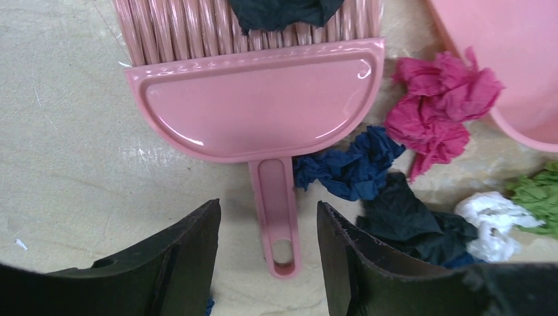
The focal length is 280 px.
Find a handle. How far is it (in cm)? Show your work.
Position in the image: (272, 170)
Endpoints: (258, 221), (297, 217)
Size in pixels = sqrt((297 - 258)^2 + (221 - 217)^2) = 39 px
Real size ≈ 2.2 cm
Distance = focal length * real size / size in pixels = 280 * 2.2 / 39 = 15.8 cm
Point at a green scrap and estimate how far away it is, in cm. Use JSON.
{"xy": [535, 189], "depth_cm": 15.1}
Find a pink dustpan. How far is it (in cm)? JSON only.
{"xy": [508, 27], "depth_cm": 13.9}
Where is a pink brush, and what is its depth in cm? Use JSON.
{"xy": [260, 105], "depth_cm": 13.2}
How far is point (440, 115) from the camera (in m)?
0.127
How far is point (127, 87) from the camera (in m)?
0.138
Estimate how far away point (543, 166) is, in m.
0.166
